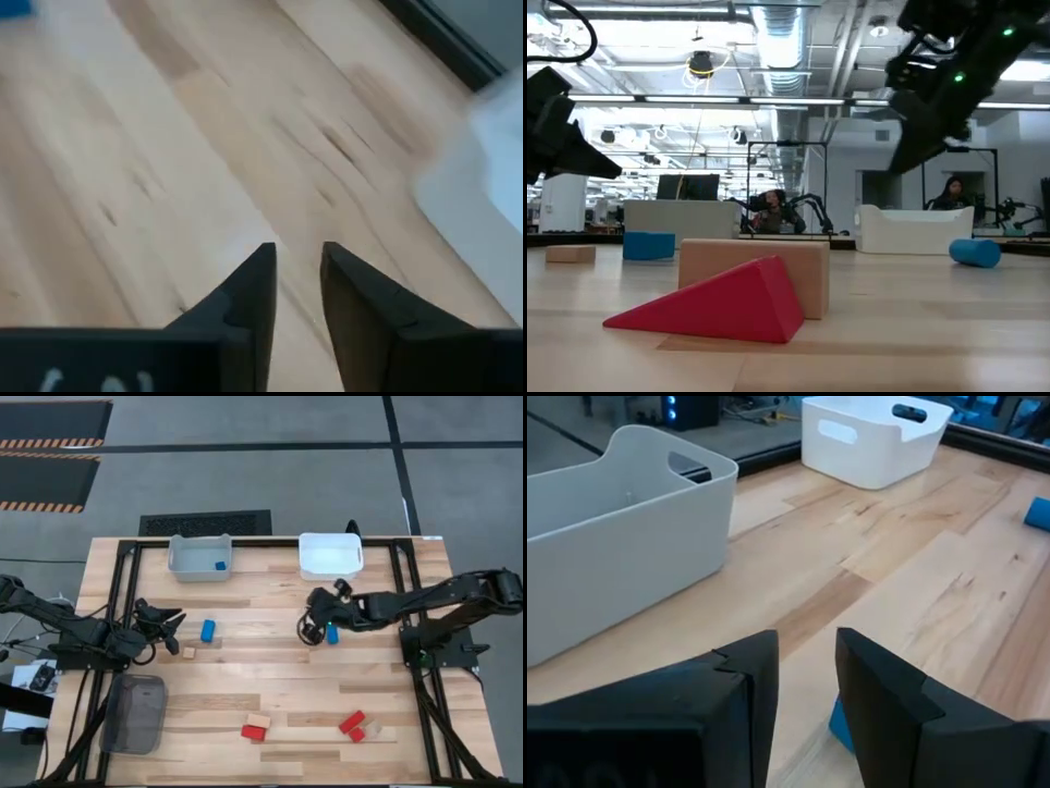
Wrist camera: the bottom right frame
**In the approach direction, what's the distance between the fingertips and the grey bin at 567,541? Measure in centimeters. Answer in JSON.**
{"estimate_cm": 8.8}

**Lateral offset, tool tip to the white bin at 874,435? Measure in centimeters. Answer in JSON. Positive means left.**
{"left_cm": -10.4}

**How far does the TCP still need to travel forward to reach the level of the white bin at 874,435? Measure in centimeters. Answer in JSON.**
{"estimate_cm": 36.3}

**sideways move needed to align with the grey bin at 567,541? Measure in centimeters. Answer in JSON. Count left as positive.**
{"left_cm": 11.2}

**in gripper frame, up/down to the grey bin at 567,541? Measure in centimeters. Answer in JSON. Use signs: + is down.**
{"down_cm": -0.9}

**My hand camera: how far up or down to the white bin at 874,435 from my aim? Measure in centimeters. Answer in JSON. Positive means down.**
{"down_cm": -6.2}

